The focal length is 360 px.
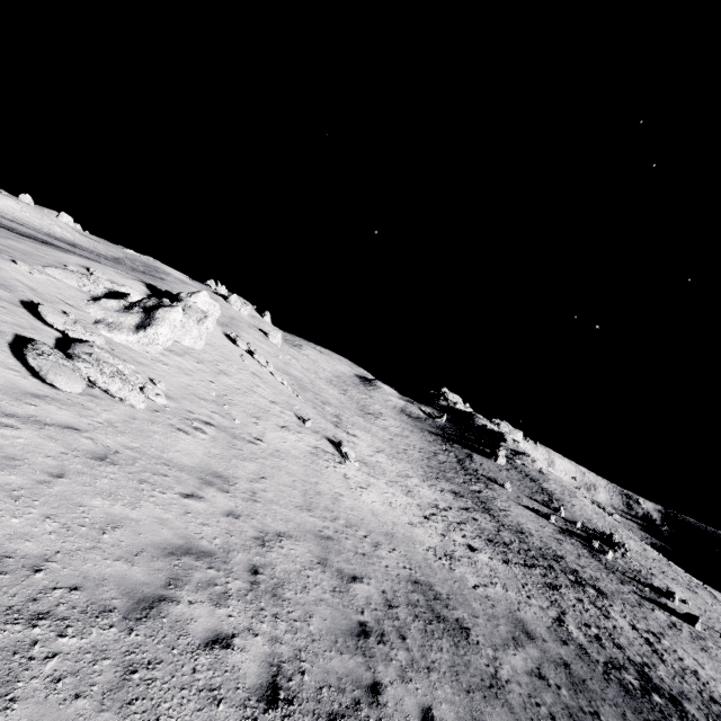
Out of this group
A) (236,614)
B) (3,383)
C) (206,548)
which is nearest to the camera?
(236,614)

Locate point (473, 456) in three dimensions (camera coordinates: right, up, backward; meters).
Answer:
(22.20, -18.89, -70.69)

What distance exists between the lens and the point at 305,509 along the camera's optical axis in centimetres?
1305

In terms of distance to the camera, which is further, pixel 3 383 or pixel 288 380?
pixel 288 380

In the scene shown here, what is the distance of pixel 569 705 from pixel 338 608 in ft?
25.5

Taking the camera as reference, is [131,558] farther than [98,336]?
No

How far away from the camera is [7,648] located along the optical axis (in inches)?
145

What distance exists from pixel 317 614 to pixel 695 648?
109ft

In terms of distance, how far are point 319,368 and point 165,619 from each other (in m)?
74.5

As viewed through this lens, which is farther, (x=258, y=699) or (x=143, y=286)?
(x=143, y=286)

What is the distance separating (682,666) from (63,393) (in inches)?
1254

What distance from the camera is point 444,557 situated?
1786cm

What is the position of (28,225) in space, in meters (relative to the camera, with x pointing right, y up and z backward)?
(-34.57, 14.03, -37.56)

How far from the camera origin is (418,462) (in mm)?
47844

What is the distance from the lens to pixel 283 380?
29062 millimetres

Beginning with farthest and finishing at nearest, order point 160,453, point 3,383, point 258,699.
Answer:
point 160,453
point 3,383
point 258,699

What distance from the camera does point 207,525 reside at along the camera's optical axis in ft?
26.7

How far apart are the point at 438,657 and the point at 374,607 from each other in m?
1.85

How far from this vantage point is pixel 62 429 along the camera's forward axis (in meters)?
7.90

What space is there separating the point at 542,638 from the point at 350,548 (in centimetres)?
920

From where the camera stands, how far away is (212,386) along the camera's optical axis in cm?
1830

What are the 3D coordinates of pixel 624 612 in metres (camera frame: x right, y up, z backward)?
(18.48, -17.61, -25.22)

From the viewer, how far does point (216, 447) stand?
1276cm
